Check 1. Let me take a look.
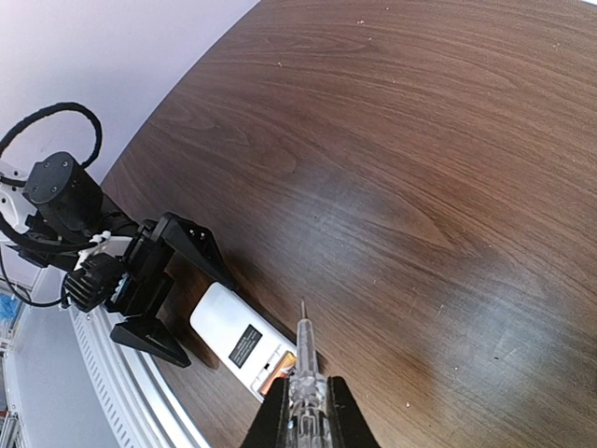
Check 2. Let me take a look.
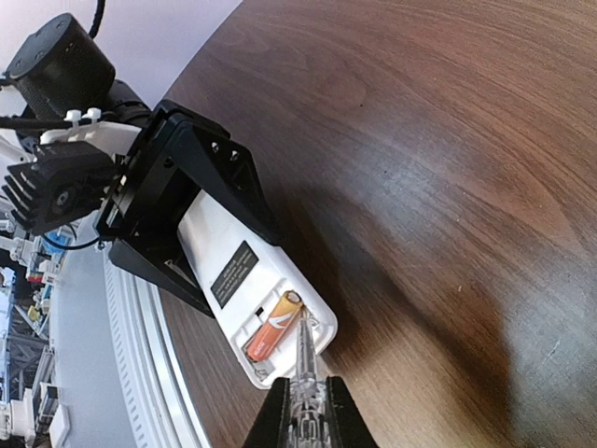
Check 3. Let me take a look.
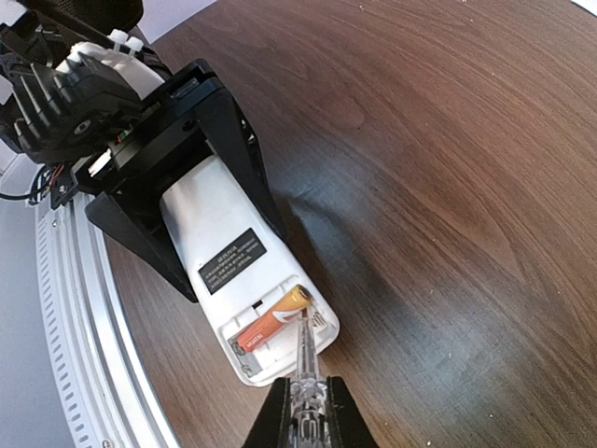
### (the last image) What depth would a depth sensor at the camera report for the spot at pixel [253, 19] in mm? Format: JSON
{"result_mm": 396}

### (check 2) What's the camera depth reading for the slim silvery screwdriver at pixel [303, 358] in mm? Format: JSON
{"result_mm": 103}

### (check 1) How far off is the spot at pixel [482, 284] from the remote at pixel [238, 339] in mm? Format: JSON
{"result_mm": 200}

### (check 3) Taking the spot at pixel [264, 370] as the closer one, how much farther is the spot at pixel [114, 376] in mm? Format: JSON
{"result_mm": 85}

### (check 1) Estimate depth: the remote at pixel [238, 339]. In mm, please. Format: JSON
{"result_mm": 253}

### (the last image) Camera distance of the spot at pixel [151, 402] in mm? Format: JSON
{"result_mm": 204}

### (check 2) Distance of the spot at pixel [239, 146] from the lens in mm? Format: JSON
{"result_mm": 191}

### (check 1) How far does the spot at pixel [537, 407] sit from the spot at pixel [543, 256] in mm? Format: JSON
{"result_mm": 109}

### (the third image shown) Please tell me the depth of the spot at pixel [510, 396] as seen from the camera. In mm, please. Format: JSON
{"result_mm": 148}

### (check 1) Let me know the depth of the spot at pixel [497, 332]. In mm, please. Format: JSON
{"result_mm": 183}

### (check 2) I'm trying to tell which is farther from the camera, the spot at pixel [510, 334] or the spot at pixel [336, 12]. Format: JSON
{"result": "spot at pixel [336, 12]"}

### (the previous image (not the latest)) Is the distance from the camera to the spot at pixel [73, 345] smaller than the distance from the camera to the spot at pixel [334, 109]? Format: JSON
{"result": false}

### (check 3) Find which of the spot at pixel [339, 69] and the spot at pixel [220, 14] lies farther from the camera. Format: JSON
{"result": "spot at pixel [220, 14]"}

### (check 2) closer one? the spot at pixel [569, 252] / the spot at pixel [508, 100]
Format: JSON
{"result": "spot at pixel [569, 252]"}

